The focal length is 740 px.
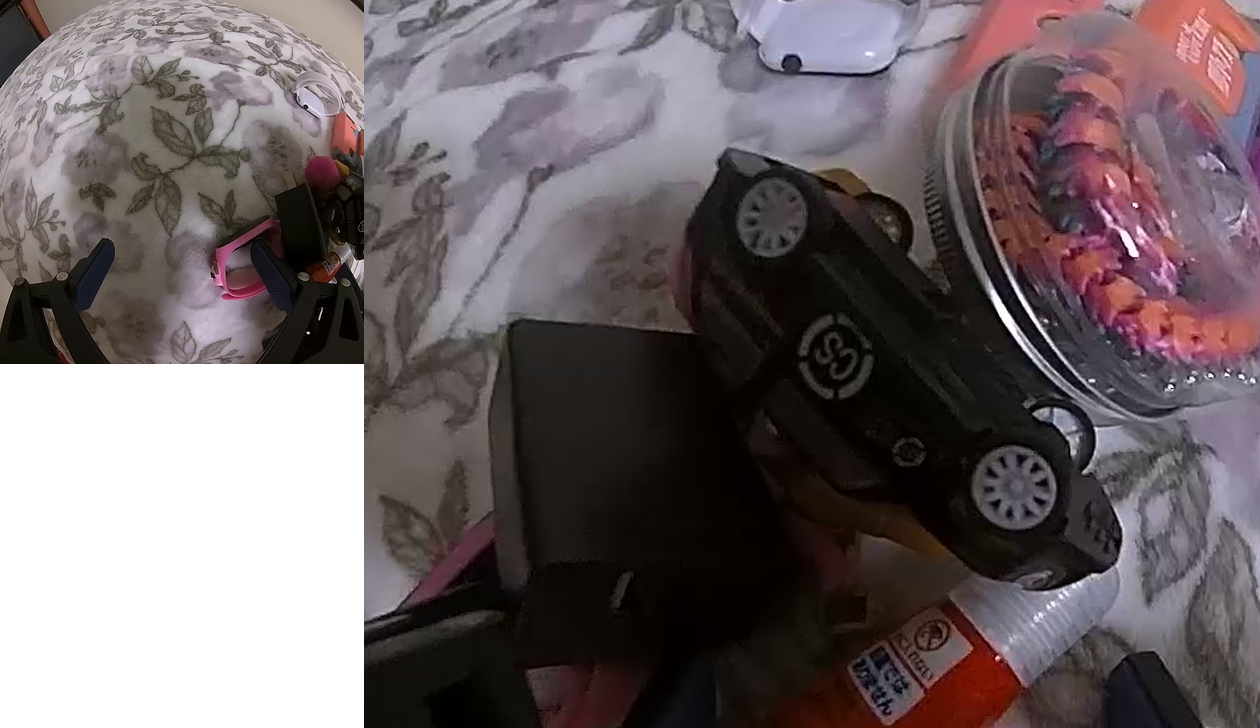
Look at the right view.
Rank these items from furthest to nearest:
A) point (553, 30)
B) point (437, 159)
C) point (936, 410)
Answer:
1. point (553, 30)
2. point (437, 159)
3. point (936, 410)

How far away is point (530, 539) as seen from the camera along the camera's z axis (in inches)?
3.47

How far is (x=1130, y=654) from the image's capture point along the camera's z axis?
99 millimetres

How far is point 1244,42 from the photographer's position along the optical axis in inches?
6.18

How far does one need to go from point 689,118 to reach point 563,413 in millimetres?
122

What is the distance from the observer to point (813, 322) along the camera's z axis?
8.9 centimetres

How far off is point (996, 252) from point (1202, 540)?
0.066 metres

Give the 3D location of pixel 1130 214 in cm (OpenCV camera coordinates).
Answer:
(4.5, -2.3, 9.8)

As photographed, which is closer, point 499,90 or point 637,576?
point 637,576

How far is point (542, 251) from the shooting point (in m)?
0.185

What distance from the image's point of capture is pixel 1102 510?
8.3 cm

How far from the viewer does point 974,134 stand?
4.15 inches

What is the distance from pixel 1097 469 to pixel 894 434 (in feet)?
0.199

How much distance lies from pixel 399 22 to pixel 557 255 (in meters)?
0.240

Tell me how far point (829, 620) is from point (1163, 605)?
0.191 feet

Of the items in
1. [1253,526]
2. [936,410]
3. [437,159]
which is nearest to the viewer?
[936,410]

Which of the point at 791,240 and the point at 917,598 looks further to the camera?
the point at 917,598

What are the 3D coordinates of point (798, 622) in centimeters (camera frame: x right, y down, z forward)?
(-0.3, 4.5, 12.4)

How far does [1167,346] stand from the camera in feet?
0.308

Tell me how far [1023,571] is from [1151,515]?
53 mm

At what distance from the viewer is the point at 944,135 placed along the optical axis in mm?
110

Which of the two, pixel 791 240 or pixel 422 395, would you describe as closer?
pixel 791 240

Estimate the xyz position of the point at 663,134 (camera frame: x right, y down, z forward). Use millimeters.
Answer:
(-42, -64, 198)
